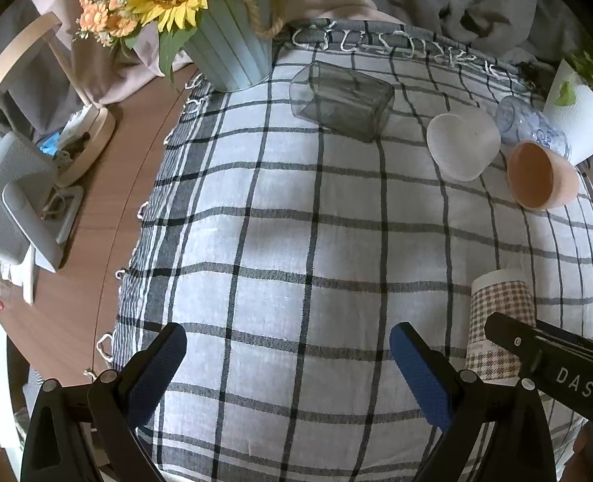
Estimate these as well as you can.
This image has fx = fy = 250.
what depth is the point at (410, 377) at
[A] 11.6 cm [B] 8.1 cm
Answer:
[B]
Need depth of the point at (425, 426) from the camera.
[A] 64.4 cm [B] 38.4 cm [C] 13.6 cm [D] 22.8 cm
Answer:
[C]
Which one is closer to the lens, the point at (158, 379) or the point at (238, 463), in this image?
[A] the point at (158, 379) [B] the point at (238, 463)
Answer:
[A]
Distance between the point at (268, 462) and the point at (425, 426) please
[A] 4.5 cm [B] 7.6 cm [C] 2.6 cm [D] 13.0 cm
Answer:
[D]
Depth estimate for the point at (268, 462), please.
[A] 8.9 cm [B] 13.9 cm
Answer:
[B]
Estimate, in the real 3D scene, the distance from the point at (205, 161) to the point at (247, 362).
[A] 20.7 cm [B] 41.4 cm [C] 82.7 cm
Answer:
[A]
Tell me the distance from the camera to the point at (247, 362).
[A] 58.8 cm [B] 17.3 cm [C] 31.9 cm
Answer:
[B]
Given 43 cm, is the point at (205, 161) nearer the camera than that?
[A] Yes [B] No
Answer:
[A]
